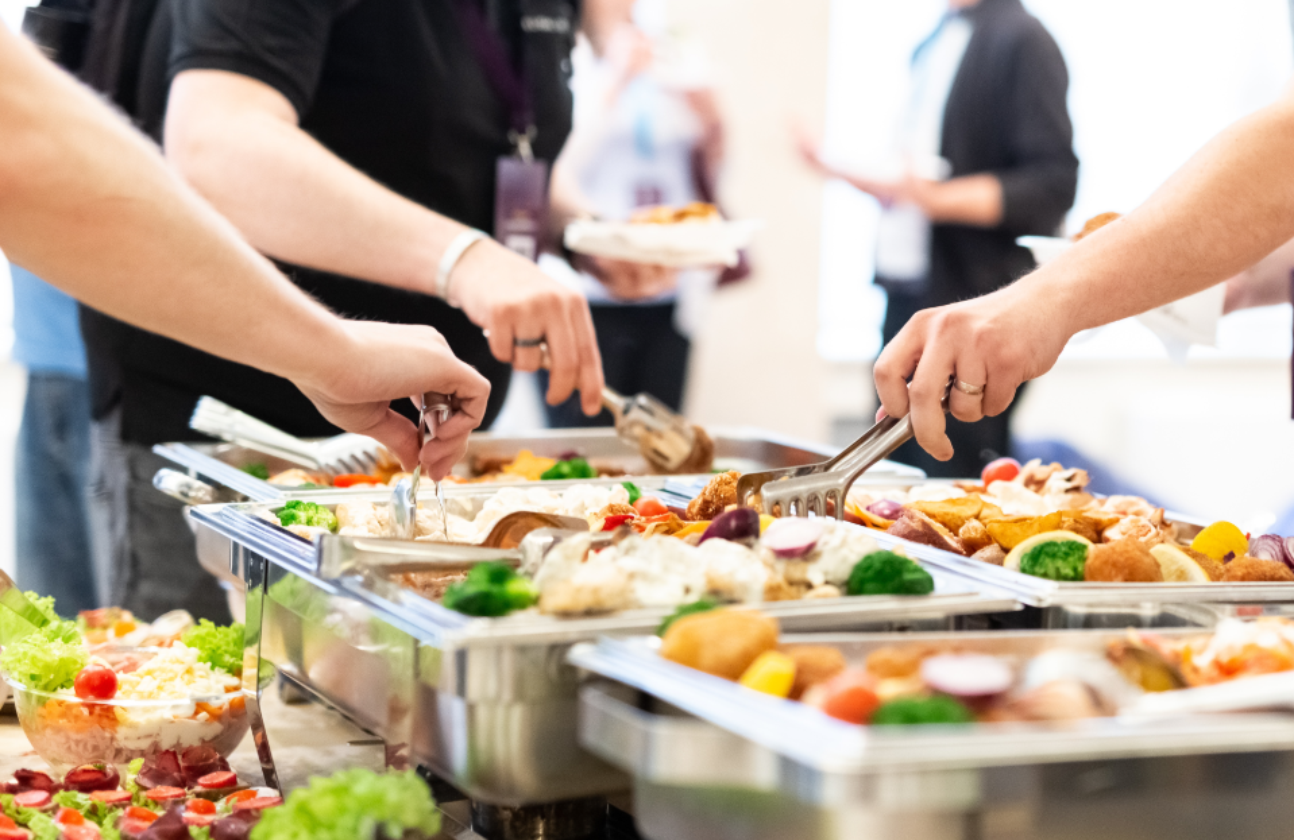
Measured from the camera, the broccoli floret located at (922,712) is 0.956 m away.
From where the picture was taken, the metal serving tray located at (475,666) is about 1.037 m away.
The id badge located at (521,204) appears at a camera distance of 1.821 m.
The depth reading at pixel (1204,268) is 1.302 m.
